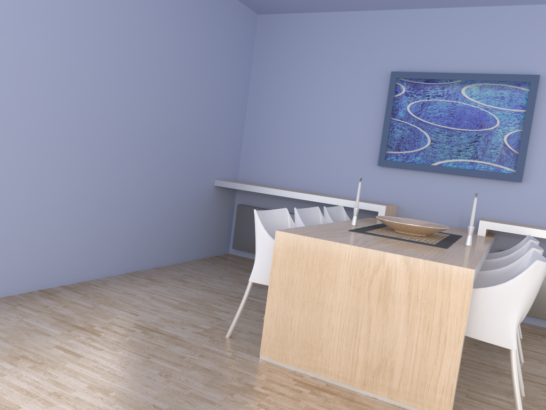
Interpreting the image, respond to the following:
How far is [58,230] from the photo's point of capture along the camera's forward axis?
3350 mm

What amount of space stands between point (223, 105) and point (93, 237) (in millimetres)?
1996

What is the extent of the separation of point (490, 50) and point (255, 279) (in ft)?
10.00

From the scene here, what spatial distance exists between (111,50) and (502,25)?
129 inches

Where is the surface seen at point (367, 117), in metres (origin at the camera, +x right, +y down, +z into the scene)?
(0.93, -0.87, 4.69)

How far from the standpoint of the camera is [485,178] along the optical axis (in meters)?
4.21

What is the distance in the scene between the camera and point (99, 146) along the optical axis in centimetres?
356

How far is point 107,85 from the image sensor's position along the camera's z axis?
354 centimetres

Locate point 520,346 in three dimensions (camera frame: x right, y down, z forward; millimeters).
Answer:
(1616, 920, 3085)

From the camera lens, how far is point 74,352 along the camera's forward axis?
239 centimetres

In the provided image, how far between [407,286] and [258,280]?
0.90m

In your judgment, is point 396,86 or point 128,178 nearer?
point 128,178

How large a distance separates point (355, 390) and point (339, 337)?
267 mm

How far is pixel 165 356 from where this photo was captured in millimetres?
2481

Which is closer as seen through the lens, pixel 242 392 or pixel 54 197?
pixel 242 392

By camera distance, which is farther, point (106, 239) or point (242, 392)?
point (106, 239)

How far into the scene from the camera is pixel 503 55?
4.13m

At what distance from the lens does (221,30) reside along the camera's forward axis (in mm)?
4688

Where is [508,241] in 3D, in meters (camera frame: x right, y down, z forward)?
(2.06, 0.31, 4.13)

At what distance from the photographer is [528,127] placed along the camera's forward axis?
399 centimetres

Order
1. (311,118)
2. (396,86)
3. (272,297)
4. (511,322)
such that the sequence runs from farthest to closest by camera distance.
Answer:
(311,118), (396,86), (272,297), (511,322)

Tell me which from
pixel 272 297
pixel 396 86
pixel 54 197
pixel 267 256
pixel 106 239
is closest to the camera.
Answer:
pixel 272 297

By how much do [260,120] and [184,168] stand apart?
1186 millimetres
